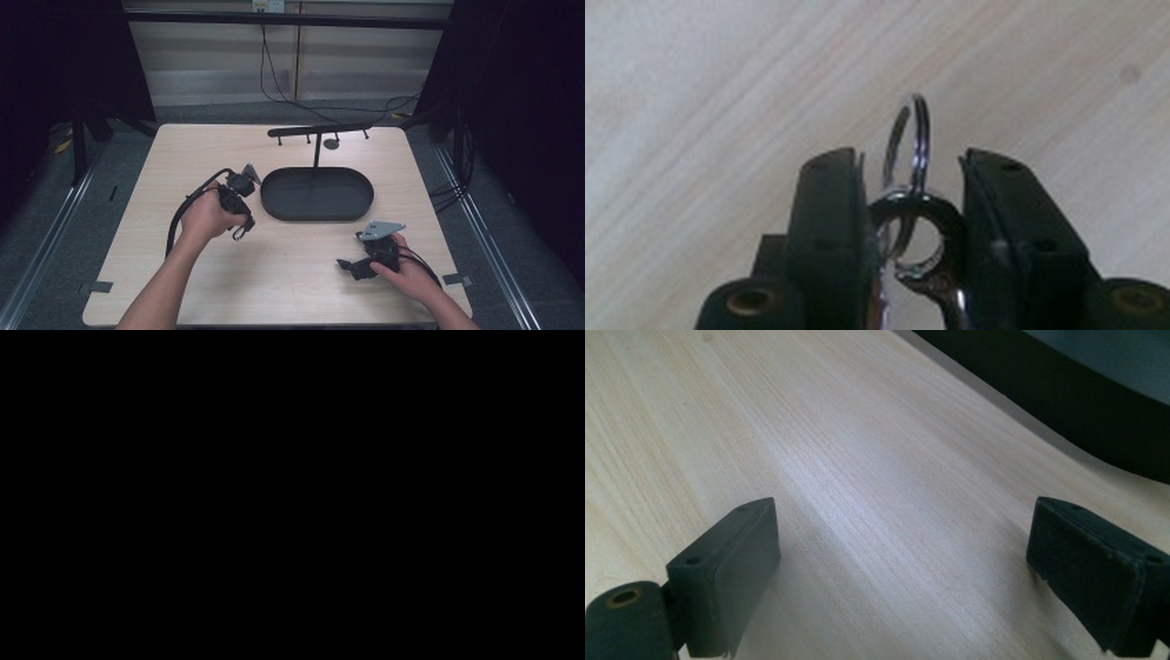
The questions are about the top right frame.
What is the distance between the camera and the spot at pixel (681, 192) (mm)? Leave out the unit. 169
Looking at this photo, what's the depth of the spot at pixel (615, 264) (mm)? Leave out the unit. 168
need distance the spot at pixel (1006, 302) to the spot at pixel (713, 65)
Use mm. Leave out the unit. 114
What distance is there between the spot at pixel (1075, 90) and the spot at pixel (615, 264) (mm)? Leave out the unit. 140
